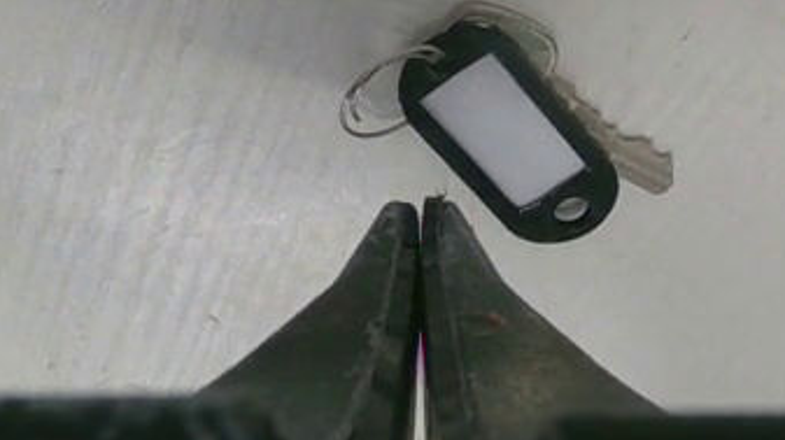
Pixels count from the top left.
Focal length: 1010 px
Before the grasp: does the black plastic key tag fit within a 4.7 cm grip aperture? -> Yep.
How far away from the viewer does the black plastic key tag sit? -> 16.5 cm.
